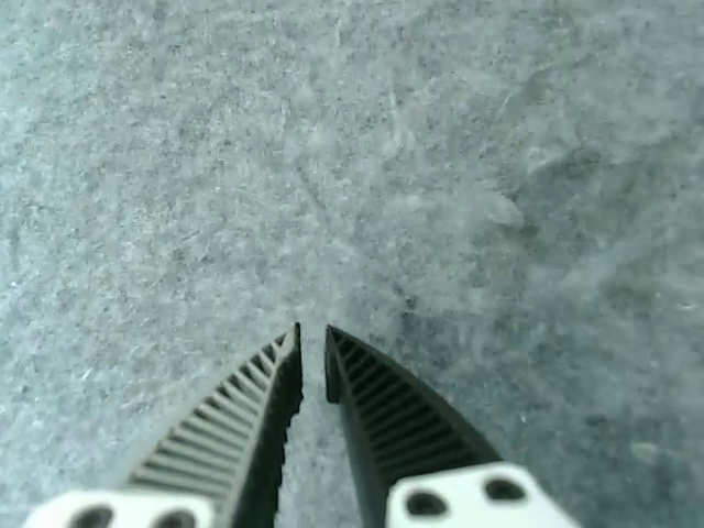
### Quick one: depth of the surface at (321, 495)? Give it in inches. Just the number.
5.5

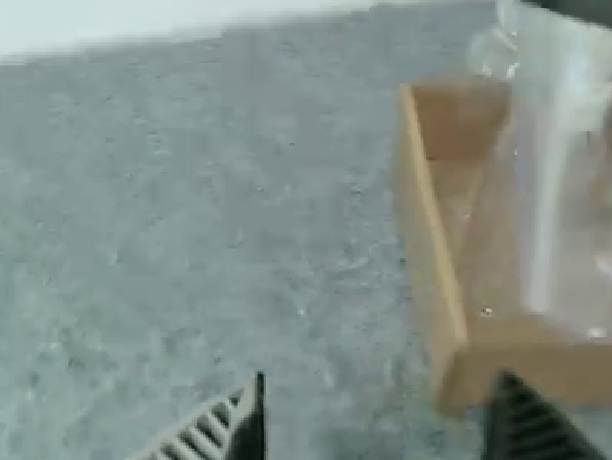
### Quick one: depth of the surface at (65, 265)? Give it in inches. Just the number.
14.9

